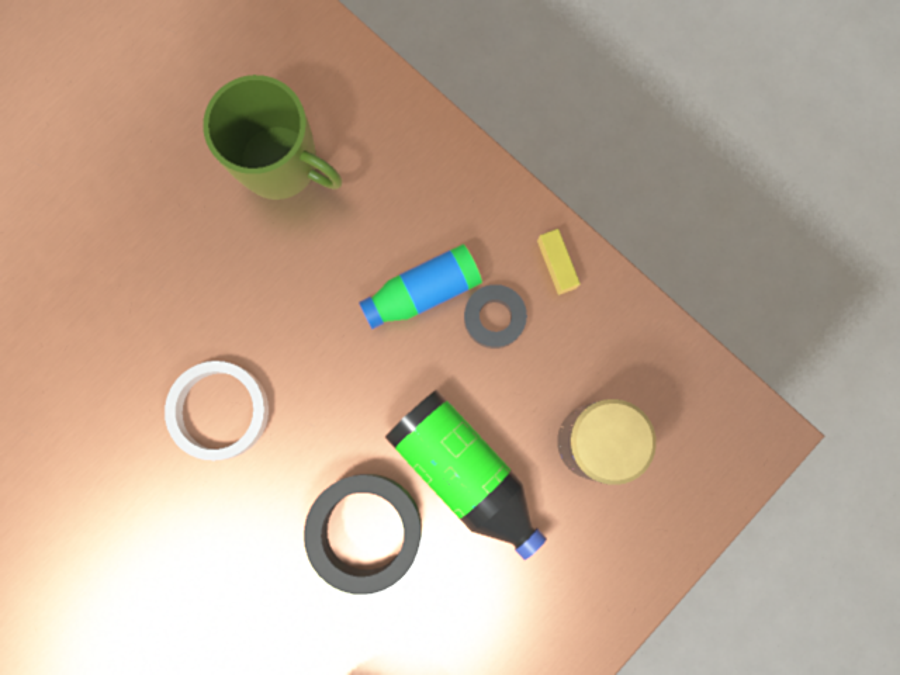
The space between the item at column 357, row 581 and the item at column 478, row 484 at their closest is 2.0 centimeters.
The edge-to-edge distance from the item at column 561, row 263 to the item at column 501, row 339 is 3.8 centimeters.
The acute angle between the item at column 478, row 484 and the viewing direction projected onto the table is 42 deg.
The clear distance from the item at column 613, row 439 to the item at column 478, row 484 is 4.6 centimeters.
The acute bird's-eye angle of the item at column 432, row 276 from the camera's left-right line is 26 deg.
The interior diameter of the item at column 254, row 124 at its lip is 8.3 centimeters.
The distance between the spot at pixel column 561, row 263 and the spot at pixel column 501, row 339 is 9.5 centimeters.
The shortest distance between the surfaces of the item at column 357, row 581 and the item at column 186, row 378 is 8.4 centimeters.
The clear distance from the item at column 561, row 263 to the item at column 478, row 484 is 15.5 centimeters.
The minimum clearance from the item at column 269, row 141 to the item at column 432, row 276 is 10.1 centimeters.
